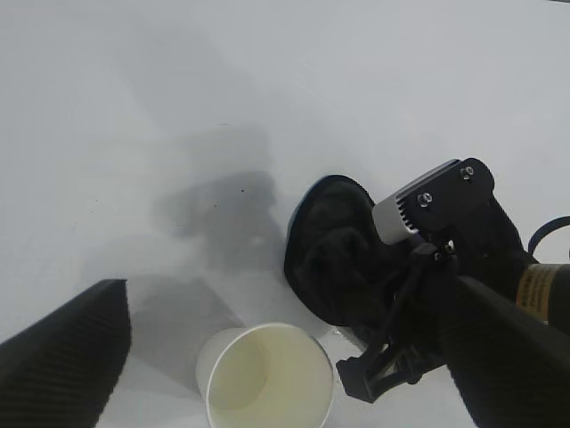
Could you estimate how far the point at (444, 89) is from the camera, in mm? About 425 millimetres.
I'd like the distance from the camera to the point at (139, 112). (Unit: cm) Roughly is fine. About 31 centimetres.
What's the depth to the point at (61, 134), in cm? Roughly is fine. 29 centimetres, roughly.
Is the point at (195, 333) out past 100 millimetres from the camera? Yep
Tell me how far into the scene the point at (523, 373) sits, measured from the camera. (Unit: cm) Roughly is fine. It's 9 centimetres away.
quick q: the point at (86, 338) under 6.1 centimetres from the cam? Nope
